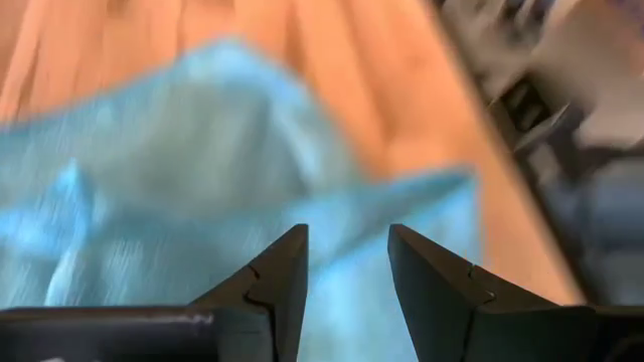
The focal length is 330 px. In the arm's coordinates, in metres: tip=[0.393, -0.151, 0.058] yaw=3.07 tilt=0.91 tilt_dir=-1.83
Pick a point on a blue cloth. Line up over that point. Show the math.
Blue cloth: at (159, 179)
Spot straight below the gripper: (313, 289)
Error right in the picture ≈ -0.087 m
Error up in the picture ≈ 0.053 m
Picture right, in the arm's axes = (cos(yaw), sin(yaw)) = (cos(3.07), sin(3.07)) = (-0.997, 0.072)
Picture up, in the arm's axes = (-sin(yaw), cos(yaw)) = (-0.072, -0.997)
Move = error right × picture right + error up × picture up = -0.087 × (-0.997, 0.072) + 0.053 × (-0.072, -0.997) = (0.083, -0.059) m
Goal = tip + move = (0.393, -0.151) + (0.083, -0.059) = (0.476, -0.210) m
Length of the move = √(0.083² + (-0.059)²) = 0.102 m
Lined up before the move (within 0.02 m)? 0.102 ≥ 0.02, so no
